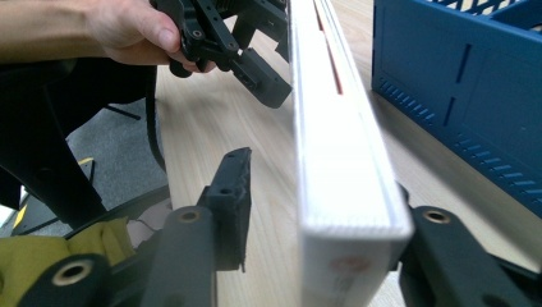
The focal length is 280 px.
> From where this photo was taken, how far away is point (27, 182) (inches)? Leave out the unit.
14.7
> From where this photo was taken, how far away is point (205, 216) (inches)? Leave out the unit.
2.7
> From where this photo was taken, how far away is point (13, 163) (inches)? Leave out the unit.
13.6
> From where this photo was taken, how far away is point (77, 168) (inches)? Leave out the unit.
16.2
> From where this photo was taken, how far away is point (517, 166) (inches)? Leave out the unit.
6.0
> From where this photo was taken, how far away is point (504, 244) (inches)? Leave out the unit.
5.8
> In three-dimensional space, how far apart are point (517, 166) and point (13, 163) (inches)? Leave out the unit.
19.5
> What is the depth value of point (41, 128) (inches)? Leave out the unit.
13.5
